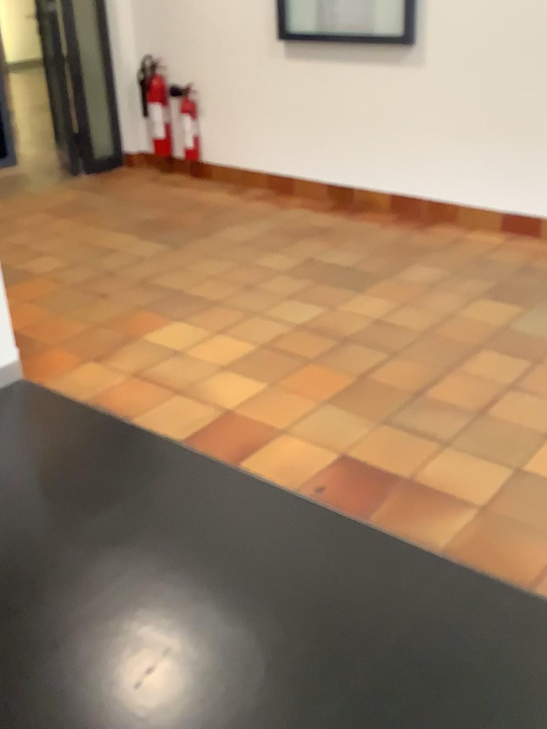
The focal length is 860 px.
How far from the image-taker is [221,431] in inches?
115

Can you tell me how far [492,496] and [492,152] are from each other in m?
2.76

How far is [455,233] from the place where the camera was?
188 inches

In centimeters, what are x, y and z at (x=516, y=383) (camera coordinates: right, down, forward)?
(90, 7, 316)

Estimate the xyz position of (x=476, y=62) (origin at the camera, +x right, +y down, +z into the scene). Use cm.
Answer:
(110, -164, 457)

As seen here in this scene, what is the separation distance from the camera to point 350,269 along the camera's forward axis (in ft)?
14.1

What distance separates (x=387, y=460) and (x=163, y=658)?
1.02 meters

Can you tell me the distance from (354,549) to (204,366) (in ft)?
4.06

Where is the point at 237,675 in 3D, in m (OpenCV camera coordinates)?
(-0.08, 0.70, 1.95)

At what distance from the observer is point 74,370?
3369 mm

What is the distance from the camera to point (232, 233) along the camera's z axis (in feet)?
16.0

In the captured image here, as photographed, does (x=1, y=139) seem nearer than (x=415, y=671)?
No

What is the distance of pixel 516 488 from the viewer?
2.56 m

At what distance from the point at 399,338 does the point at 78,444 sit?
1.40 m

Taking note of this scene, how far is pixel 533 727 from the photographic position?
1789 millimetres

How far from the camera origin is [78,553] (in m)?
2.37

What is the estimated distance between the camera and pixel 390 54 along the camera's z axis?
4.89m

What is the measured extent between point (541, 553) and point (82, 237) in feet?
11.0

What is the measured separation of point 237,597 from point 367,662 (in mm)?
387
